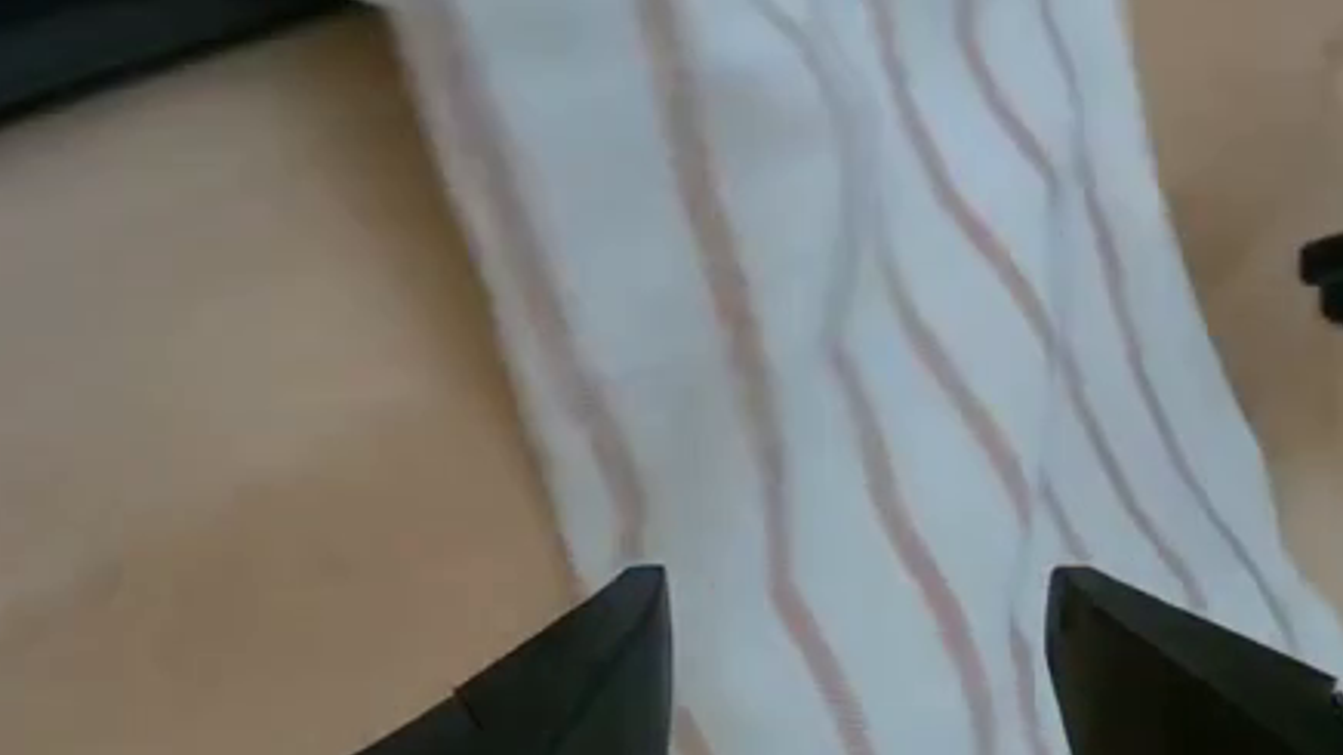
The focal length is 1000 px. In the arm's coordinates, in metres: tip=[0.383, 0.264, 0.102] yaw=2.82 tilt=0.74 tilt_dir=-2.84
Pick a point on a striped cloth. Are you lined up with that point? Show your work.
Striped cloth: at (854, 355)
Spot straight below the gripper: (533, 585)
Offset right in the picture ≈ 0.073 m
Offset up in the picture ≈ 0.049 m
Picture right, in the arm's axes = (cos(yaw), sin(yaw)) = (cos(2.82), sin(2.82)) = (-0.949, 0.316)
Picture up, in the arm's axes = (-sin(yaw), cos(yaw)) = (-0.316, -0.949)
Move = offset right * picture right + offset up * picture up = 0.073 * (-0.949, 0.316) + 0.049 * (-0.316, -0.949) = (-0.085, -0.023) m
Target = tip + move = (0.383, 0.264) + (-0.085, -0.023) = (0.298, 0.241) m
Length of the move = sqrt((-0.085)^2 + (-0.023)^2) = 0.088 m
Lined up (within 0.02 m)? 0.088 >= 0.02, so no
